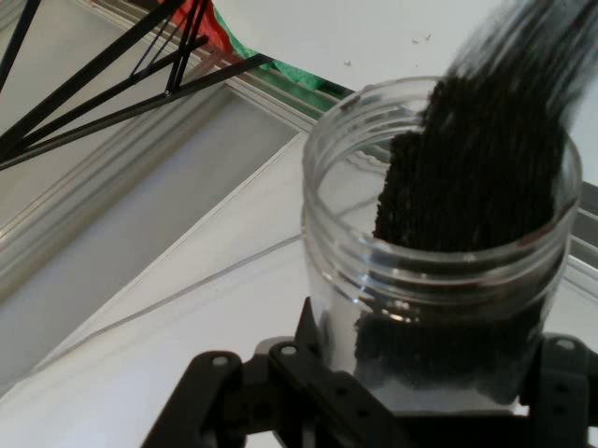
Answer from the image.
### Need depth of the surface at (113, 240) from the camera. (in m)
approx. 1.03m

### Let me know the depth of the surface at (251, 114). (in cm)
approx. 111cm

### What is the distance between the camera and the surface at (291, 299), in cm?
approx. 77cm

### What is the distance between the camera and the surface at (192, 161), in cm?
approx. 109cm

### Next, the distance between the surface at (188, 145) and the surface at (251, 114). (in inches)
approx. 6in

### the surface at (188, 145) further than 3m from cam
no

